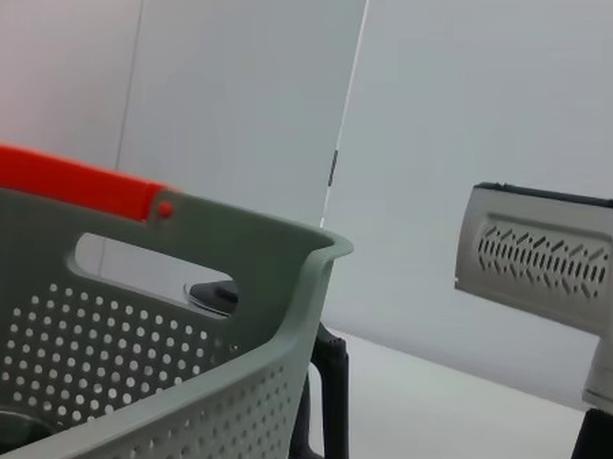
Query: What distance separates point (394, 4) from the camera in centimetres? Answer in JSON.
Result: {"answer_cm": 94.9}
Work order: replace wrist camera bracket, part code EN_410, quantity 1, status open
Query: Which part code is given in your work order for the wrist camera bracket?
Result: EN_410
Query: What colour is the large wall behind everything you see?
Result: The wall is a pale grey-white.
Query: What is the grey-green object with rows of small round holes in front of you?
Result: A plastic basket
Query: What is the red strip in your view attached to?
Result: The rim of the basket
